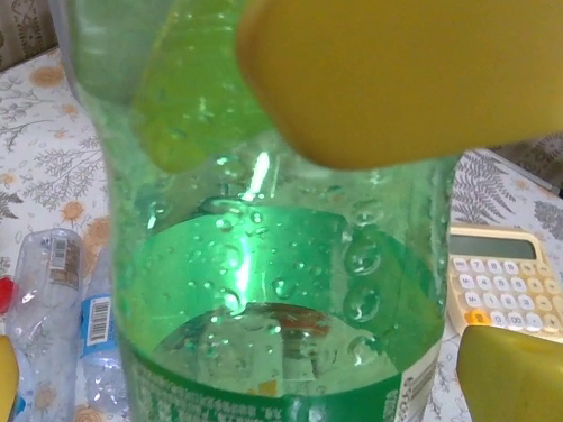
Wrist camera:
what sideways move puts the gripper in line with the blue label near 98,321? Tell me briefly. It's 9.9 centimeters to the left.
Project the fingertip-to-blue label near 98,321 vector onto the approach axis: how long is it? Tell me briefly. 18.7 centimeters ahead.
